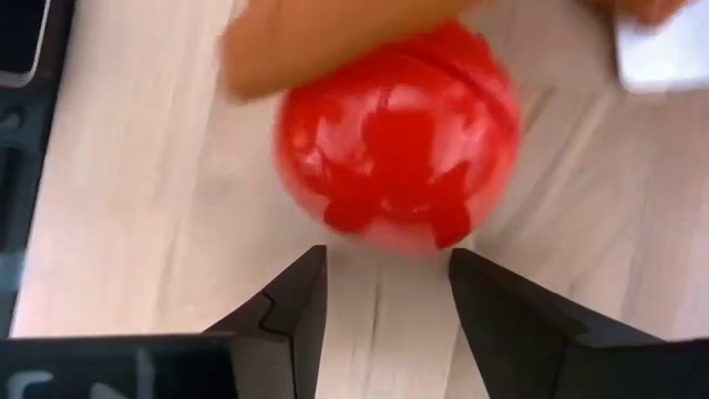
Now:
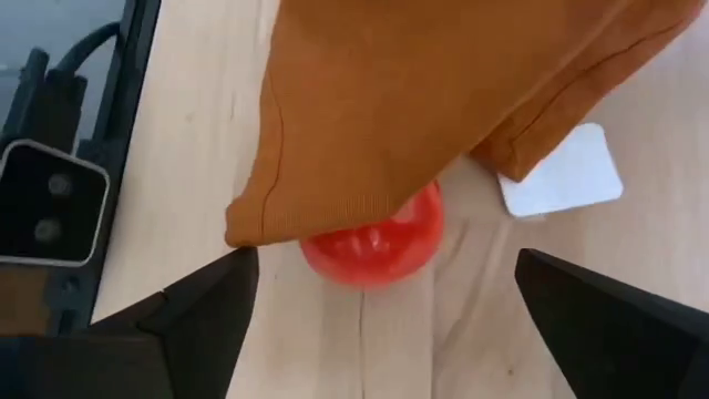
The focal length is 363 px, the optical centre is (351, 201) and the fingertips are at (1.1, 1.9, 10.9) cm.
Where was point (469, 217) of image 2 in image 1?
[556, 80]
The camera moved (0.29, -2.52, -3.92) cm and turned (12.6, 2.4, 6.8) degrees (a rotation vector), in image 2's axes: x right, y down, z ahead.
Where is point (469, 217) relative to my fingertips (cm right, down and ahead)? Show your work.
In image 1: (556, 80)
Lens distortion: small
Corrected for the turn = (556, 80) rotated by (-12.6, -2.4, -6.8) degrees = (516, 145)
Parallax in y = 145 - 217 = -72 px
Pixels from centre = 145 - 201 = -56 px
Depth = (focal length * move down - pixels from centre * move ahead) / parallax = (363 * (-2.52) - (-56) * (-3.92)) / (-72) = (-914.76 - 219.52) / (-72) = -1134.28 / (-72) = 15.8 cm
Right of the camera = (x - centre x) * depth / focal length = (469 - 351) * 15.8 / 363 = 5.1 cm
Down from the camera = (y - centre y) * depth / focal length = (217 - 201) * 15.8 / 363 = 0.7 cm
Offset = (right, down, depth) - fingertips = (5.1, 0.7, 15.8) - (1.1, 1.9, 10.9) = (4.0, -1.2, 4.9) cm
Between the fingers? no
